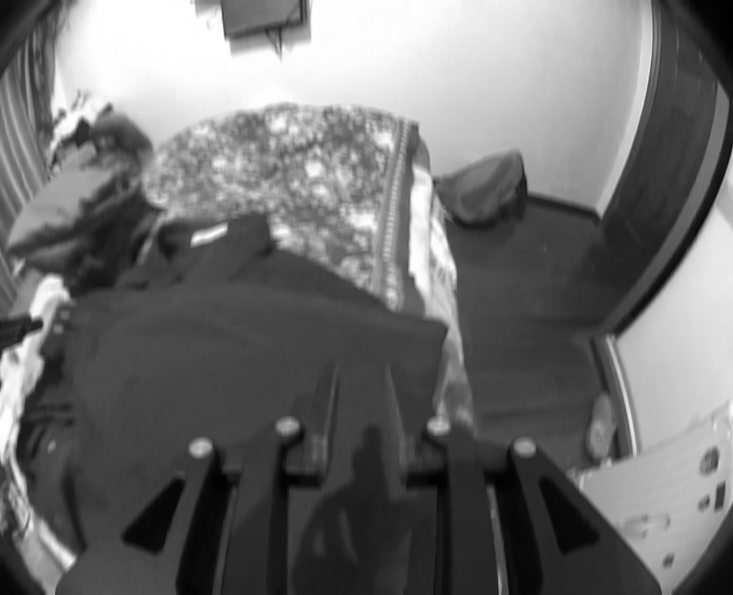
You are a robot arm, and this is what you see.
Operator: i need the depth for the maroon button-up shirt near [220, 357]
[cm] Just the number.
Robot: 20.8
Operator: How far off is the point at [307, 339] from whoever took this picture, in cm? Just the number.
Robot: 22.2
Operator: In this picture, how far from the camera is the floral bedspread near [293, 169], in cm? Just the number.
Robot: 57.5
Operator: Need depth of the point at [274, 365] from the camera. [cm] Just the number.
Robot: 20.8
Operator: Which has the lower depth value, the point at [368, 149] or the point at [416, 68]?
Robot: point at [368, 149]
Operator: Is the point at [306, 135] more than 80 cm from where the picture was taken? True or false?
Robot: false
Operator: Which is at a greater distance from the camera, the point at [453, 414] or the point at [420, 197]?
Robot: point at [420, 197]
